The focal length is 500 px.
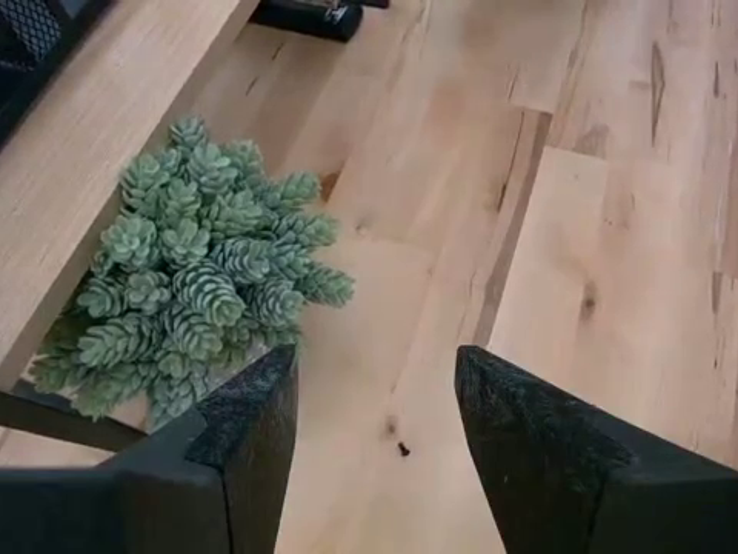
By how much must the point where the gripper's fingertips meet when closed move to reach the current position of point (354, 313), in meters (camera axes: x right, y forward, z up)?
(-0.013, 0.206, -0.003)

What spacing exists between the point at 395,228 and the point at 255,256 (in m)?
0.157

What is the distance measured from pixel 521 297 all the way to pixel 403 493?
137 mm

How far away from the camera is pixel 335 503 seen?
26.9 cm

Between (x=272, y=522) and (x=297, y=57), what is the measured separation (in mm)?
404

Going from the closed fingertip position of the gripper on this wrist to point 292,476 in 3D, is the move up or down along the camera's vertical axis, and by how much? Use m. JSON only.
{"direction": "down", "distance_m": 0.092}

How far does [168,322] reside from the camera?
0.612 ft

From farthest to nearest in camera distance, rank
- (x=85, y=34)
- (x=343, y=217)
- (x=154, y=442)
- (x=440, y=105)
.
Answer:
(x=440, y=105) > (x=343, y=217) > (x=85, y=34) > (x=154, y=442)

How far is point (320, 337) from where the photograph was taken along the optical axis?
0.309 m

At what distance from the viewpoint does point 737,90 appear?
1.235 feet

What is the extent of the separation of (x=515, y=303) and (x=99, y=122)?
246 millimetres

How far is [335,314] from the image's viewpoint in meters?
0.316

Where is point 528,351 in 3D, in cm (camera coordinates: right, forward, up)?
(9.3, 30.1, -4.4)

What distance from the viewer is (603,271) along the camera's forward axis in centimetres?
32.1

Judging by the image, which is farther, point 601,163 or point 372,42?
point 372,42

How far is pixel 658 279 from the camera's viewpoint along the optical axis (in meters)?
0.317

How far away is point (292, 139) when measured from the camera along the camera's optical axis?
0.378 meters

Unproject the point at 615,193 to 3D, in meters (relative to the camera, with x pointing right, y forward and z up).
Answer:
(0.165, 0.344, 0.056)

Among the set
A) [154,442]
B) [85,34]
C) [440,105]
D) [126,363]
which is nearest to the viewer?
[154,442]

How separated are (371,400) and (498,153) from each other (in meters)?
0.198

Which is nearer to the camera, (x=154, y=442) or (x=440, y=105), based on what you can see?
(x=154, y=442)

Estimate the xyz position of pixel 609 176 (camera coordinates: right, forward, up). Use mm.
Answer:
(163, 350, 69)

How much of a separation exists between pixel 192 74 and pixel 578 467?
8.29 inches

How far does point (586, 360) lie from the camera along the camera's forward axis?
0.297 meters

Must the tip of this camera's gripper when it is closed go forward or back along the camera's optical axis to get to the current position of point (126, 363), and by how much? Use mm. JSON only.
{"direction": "forward", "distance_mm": 82}

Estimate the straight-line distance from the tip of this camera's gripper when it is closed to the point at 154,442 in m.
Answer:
0.057

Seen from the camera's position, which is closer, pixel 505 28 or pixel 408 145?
pixel 408 145
